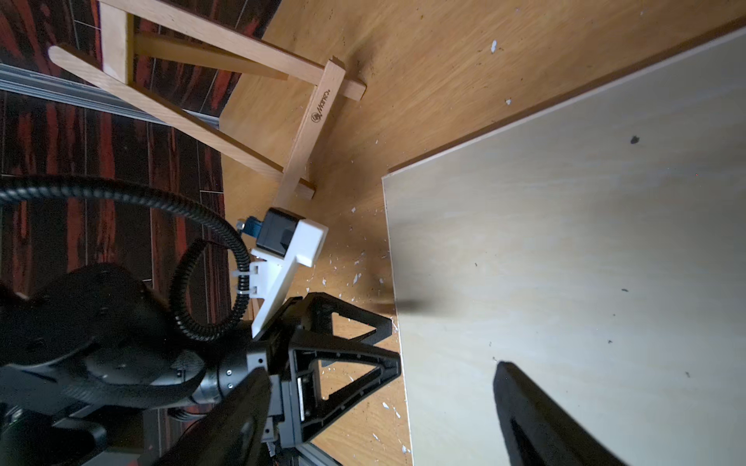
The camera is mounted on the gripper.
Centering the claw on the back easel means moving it 12.9 cm left and 11.9 cm up.
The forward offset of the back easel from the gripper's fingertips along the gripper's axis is 25.9 cm.
